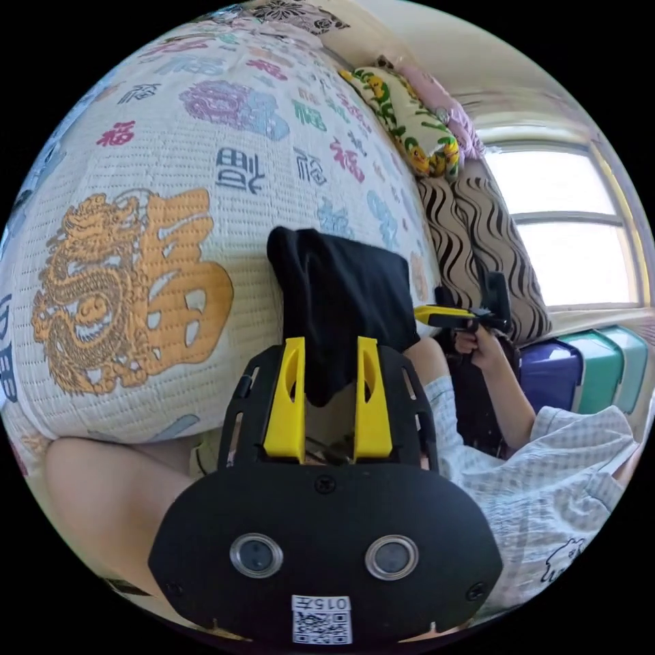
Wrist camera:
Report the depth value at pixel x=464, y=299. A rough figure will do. about 91 cm
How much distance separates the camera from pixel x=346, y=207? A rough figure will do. about 31 cm
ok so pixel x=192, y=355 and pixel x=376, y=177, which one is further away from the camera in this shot pixel x=376, y=177
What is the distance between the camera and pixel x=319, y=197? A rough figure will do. about 26 cm
